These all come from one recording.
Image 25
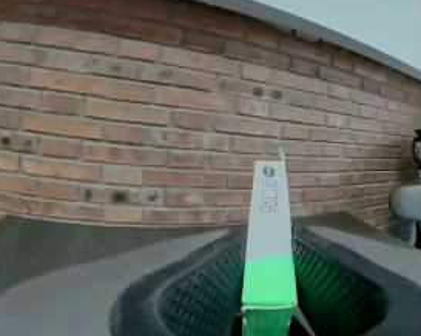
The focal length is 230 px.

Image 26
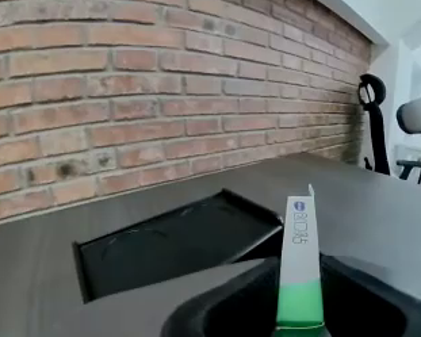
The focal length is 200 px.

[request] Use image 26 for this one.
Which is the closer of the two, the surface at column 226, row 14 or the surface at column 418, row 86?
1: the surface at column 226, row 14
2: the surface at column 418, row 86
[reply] 1
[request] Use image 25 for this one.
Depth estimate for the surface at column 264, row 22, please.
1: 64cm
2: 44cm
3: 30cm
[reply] 1
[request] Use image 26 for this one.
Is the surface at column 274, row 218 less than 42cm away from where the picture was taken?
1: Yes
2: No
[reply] 1
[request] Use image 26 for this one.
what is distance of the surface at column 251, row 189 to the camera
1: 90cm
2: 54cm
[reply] 2
